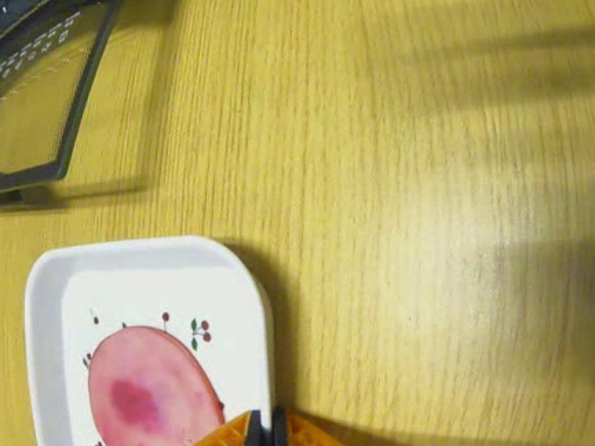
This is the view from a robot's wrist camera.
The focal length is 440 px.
measured distance the round pink ham slice at (149, 401) to the wood-grain table at (558, 146): 0.180 m.
true distance point (479, 339) to the square white plate at (76, 311): 0.177 m.
the square white plate at (76, 311) depth (from camera): 0.192 m.
